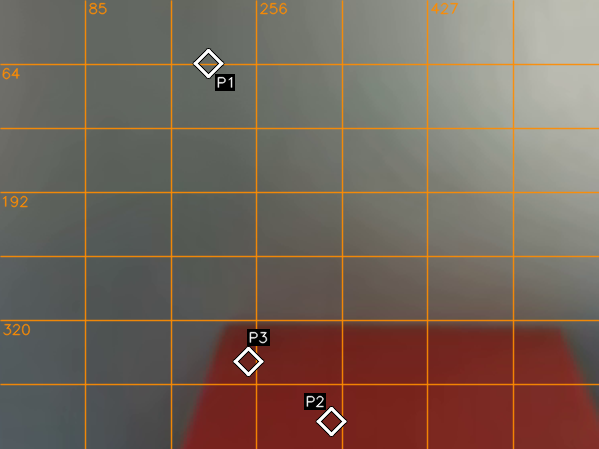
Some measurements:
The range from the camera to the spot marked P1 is 10.9 cm.
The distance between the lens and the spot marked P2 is 9.4 cm.
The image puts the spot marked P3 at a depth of 10.8 cm.
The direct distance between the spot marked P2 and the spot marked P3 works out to 1.7 cm.
